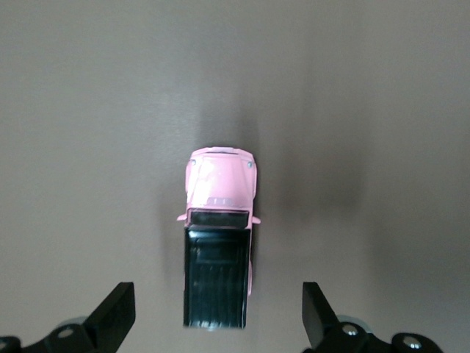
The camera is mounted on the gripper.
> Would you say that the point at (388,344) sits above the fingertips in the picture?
no
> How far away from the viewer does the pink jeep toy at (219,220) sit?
7 in
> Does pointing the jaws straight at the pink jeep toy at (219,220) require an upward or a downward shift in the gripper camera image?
up
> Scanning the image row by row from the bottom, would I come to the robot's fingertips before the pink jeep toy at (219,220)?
yes
